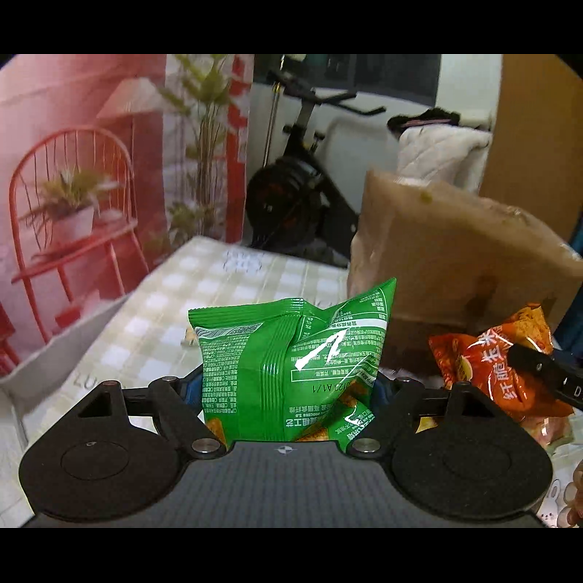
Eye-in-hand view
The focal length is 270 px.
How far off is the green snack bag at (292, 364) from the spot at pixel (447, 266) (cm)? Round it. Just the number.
21
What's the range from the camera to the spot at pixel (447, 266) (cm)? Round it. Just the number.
23
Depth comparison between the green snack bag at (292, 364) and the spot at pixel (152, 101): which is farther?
spot at pixel (152, 101)
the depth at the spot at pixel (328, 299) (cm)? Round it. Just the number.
44
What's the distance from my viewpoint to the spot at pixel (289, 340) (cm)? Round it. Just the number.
12
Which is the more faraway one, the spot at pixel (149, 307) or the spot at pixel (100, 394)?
spot at pixel (149, 307)
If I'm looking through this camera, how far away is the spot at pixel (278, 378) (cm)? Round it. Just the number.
11
